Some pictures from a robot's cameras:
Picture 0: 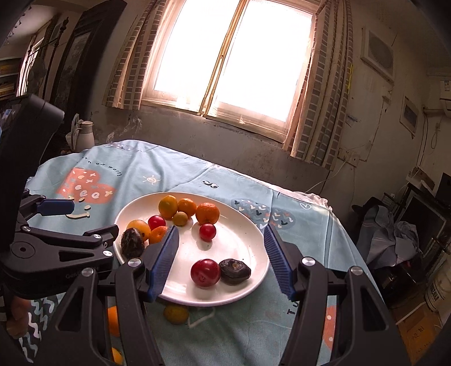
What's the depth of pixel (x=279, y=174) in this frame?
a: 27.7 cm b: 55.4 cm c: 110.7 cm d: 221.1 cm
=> c: 110.7 cm
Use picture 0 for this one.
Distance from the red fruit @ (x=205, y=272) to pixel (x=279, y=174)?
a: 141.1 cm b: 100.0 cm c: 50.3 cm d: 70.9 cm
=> b: 100.0 cm
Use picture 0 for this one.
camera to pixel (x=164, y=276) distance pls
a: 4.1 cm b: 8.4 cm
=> b: 8.4 cm
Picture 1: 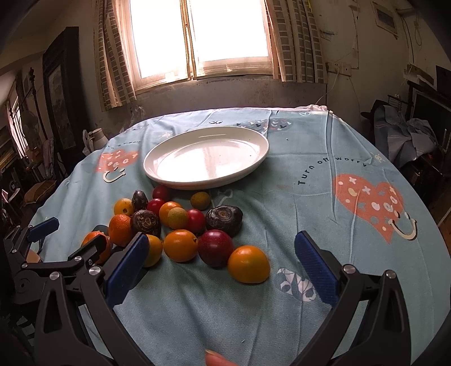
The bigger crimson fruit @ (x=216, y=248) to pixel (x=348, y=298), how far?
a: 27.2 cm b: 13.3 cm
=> b: 13.3 cm
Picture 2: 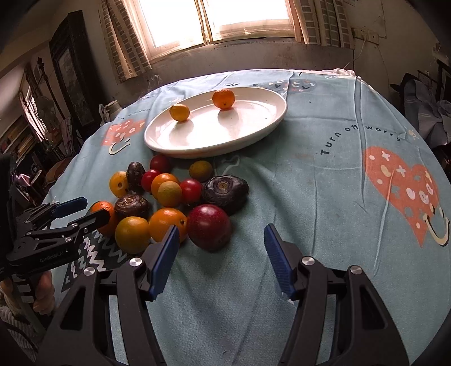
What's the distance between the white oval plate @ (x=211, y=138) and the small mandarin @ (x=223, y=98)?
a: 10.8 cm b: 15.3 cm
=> a: 10.8 cm
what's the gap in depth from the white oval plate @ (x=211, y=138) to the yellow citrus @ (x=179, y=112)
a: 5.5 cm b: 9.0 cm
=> a: 5.5 cm
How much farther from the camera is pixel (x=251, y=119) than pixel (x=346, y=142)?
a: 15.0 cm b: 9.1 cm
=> b: 9.1 cm
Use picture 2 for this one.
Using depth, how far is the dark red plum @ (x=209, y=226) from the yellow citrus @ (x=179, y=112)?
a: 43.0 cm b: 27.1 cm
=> b: 27.1 cm
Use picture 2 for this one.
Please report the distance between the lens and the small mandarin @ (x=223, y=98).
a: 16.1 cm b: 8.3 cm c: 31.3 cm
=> c: 31.3 cm
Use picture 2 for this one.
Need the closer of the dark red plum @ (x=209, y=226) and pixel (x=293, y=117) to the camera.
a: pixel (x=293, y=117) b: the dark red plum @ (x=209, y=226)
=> b: the dark red plum @ (x=209, y=226)
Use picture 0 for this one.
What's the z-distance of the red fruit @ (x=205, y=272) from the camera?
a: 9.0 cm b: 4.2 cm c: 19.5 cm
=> c: 19.5 cm
